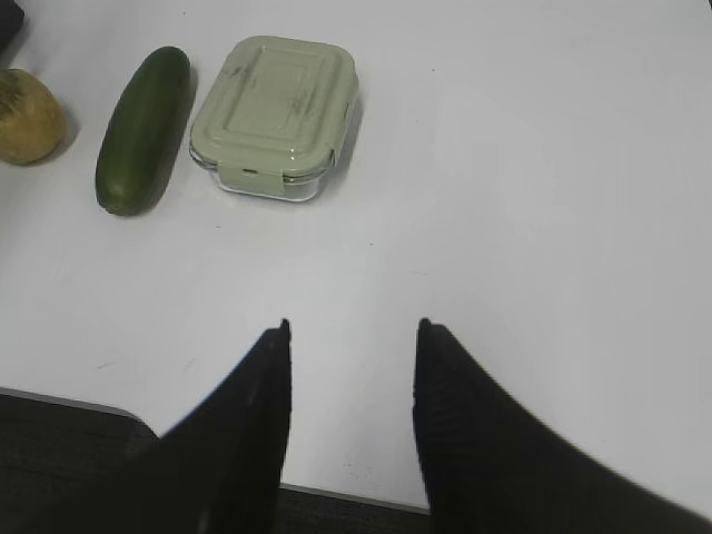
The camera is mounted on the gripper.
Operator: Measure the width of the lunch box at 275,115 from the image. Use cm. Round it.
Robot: 11 centimetres
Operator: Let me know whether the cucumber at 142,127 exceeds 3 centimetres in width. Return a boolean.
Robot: true
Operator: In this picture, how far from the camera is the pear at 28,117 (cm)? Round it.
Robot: 40 centimetres
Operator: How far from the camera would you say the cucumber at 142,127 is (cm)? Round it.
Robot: 41 centimetres
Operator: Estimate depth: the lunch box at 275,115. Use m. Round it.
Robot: 0.40 metres
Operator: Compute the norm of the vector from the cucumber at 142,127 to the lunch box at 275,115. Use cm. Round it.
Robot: 10 centimetres
